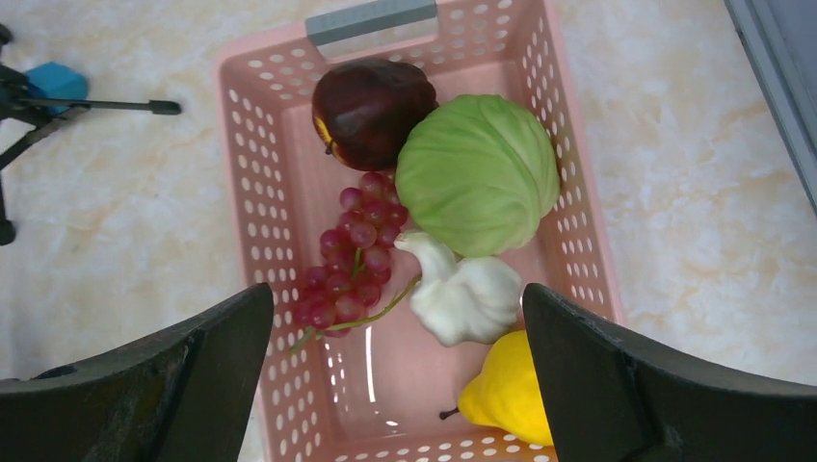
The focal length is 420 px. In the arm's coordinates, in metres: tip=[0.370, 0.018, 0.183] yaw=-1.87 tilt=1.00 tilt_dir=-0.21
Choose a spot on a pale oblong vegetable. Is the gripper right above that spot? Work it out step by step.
Pale oblong vegetable: pixel (463, 300)
Going straight down, the gripper lands at: (428, 288)
Gap right in the image ≈ 0.023 m
Gap up in the image ≈ -0.009 m
Image right, in the arm's axes = (cos(yaw), sin(yaw)) = (cos(-1.87), sin(-1.87)) = (-0.295, -0.956)
Image up, in the arm's axes = (-sin(yaw), cos(yaw)) = (0.956, -0.295)
Move = gap right · image right + gap up · image up = 0.023 · (-0.295, -0.956) + (-0.009) · (0.956, -0.295) = (-0.015, -0.019) m
Target = tip + move = (0.370, 0.018) + (-0.015, -0.019) = (0.355, -0.001) m
Length of the move = √((-0.015)² + (-0.019)²) = 0.024 m
Lined up (within 0.02 m)? 0.024 ≥ 0.02, so no
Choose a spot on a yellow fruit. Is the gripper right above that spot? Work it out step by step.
Yellow fruit: pixel (500, 398)
Going straight down, the gripper lands at: (428, 288)
Gap right in the image ≈ 0.043 m
Gap up in the image ≈ -0.063 m
Image right, in the arm's axes = (cos(yaw), sin(yaw)) = (cos(-1.87), sin(-1.87)) = (-0.295, -0.956)
Image up, in the arm's axes = (-sin(yaw), cos(yaw)) = (0.956, -0.295)
Move = gap right · image right + gap up · image up = 0.043 · (-0.295, -0.956) + (-0.063) · (0.956, -0.295) = (-0.073, -0.023) m
Target = tip + move = (0.370, 0.018) + (-0.073, -0.023) = (0.297, -0.005) m
Length of the move = √((-0.073)² + (-0.023)²) = 0.077 m
Lined up (within 0.02 m)? 0.077 ≥ 0.02, so no
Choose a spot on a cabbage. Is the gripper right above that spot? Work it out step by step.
Cabbage: pixel (475, 175)
Going straight down, the gripper lands at: (428, 288)
Gap right in the image ≈ 0.030 m
Gap up in the image ≈ 0.060 m
Image right, in the arm's axes = (cos(yaw), sin(yaw)) = (cos(-1.87), sin(-1.87)) = (-0.295, -0.956)
Image up, in the arm's axes = (-sin(yaw), cos(yaw)) = (0.956, -0.295)
Move = gap right · image right + gap up · image up = 0.030 · (-0.295, -0.956) + 0.060 · (0.956, -0.295) = (0.049, -0.046) m
Target = tip + move = (0.370, 0.018) + (0.049, -0.046) = (0.419, -0.028) m
Length of the move = √(0.049² + (-0.046)²) = 0.067 m
Lined up (within 0.02 m)? 0.067 ≥ 0.02, so no
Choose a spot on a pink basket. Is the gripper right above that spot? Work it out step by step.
Pink basket: pixel (355, 394)
Going straight down, the gripper lands at: (428, 288)
Gap right in the image ≈ -0.059 m
Gap up in the image ≈ -0.080 m
Image right, in the arm's axes = (cos(yaw), sin(yaw)) = (cos(-1.87), sin(-1.87)) = (-0.295, -0.956)
Image up, in the arm's axes = (-sin(yaw), cos(yaw)) = (0.956, -0.295)
Move = gap right · image right + gap up · image up = -0.059 · (-0.295, -0.956) + (-0.080) · (0.956, -0.295) = (-0.059, 0.080) m
Target = tip + move = (0.370, 0.018) + (-0.059, 0.080) = (0.311, 0.098) m
Length of the move = √((-0.059)² + 0.080²) = 0.099 m
Lined up (within 0.02 m)? 0.099 ≥ 0.02, so no
